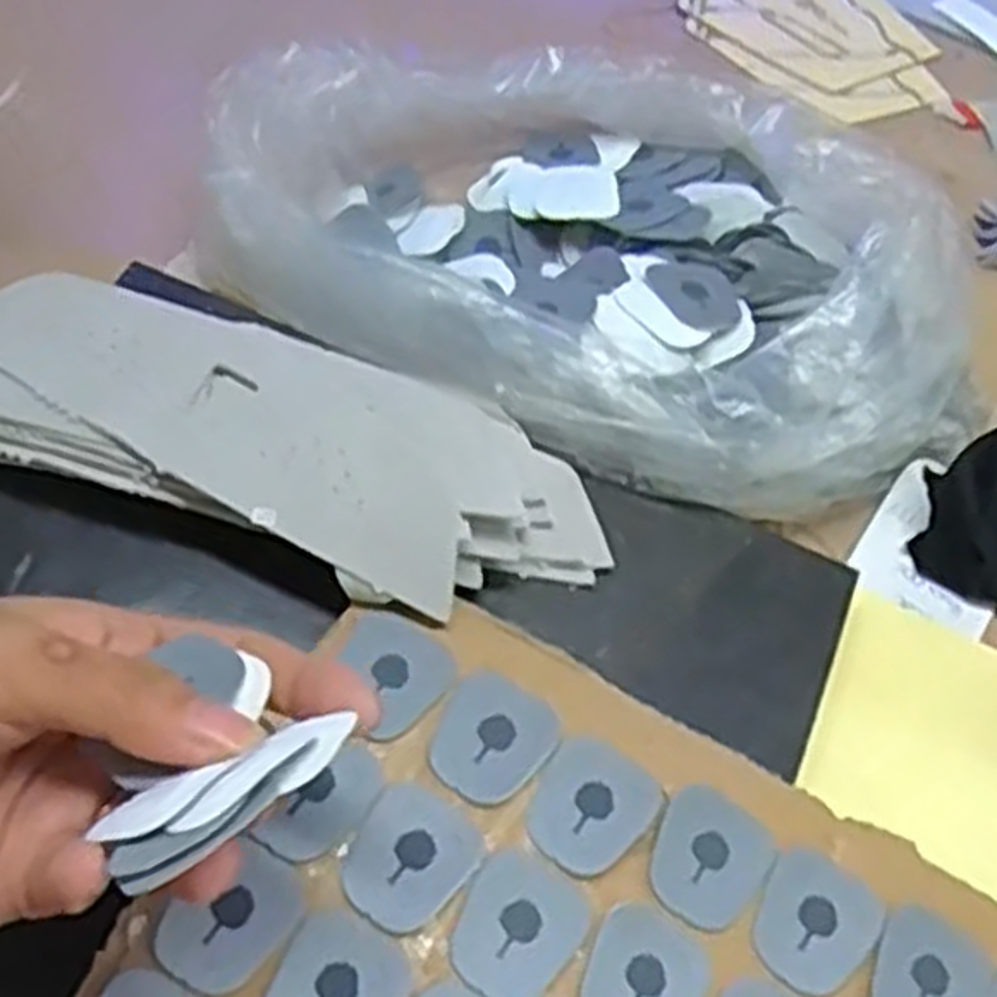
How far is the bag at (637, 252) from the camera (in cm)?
45.1
